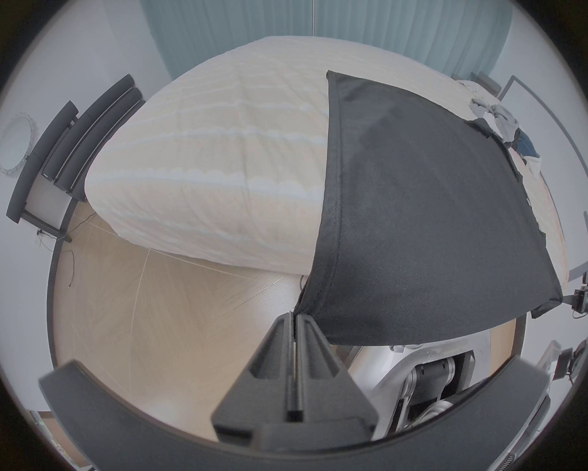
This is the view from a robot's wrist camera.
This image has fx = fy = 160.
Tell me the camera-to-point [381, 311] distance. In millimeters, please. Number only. 111
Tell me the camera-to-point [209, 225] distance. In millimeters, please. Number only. 179
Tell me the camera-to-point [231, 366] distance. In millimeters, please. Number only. 428
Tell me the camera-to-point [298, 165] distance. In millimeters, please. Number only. 155
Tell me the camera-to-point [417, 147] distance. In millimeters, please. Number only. 146
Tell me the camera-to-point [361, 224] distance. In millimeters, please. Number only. 126
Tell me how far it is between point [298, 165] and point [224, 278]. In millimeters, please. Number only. 513
